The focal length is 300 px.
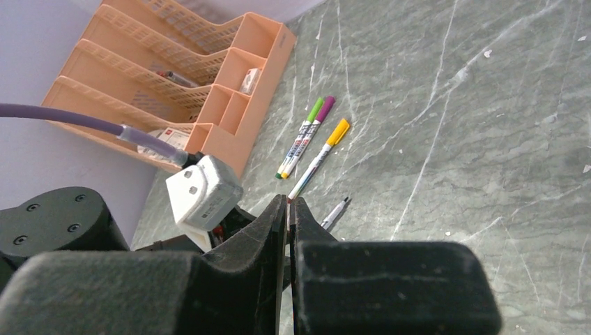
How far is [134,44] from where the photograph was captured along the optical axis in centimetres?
66.7

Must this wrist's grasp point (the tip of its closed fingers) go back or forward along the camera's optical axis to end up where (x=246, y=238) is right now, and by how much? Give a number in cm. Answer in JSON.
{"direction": "back", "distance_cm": 5.7}

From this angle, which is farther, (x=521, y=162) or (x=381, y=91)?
(x=381, y=91)

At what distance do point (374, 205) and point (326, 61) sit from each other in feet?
0.915

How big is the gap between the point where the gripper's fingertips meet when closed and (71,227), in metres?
0.143

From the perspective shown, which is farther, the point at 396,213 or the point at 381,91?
the point at 381,91

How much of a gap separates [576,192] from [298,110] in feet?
1.209

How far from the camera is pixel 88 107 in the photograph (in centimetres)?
62.3

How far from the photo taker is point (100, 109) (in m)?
0.638

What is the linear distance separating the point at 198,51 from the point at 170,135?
254 millimetres

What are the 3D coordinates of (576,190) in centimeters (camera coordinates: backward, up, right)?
(-23.9, -1.9, 22.0)

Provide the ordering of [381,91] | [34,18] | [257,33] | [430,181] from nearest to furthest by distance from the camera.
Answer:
[430,181] < [381,91] < [257,33] < [34,18]

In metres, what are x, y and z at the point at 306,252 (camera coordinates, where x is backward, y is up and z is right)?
(-0.036, -0.010, 0.001)

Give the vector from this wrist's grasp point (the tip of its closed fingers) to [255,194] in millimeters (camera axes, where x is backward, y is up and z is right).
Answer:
(-346, -27, -69)

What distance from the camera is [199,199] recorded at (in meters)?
0.206

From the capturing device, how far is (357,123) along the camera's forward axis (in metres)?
0.415

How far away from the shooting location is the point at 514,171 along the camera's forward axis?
10.70 inches

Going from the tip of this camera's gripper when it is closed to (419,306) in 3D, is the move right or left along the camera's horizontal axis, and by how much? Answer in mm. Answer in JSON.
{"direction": "right", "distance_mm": 18}

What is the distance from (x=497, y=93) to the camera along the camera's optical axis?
309 millimetres

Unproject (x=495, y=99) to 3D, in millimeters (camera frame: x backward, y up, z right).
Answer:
(-307, 68, 200)

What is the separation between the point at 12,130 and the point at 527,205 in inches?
33.97

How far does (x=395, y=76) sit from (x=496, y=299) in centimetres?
28.1

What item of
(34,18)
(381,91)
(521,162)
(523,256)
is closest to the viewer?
(523,256)

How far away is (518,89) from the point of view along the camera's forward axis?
0.974 feet

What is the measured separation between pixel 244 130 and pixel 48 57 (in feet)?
1.694

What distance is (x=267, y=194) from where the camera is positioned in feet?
1.563

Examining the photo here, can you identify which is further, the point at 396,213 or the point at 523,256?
the point at 396,213
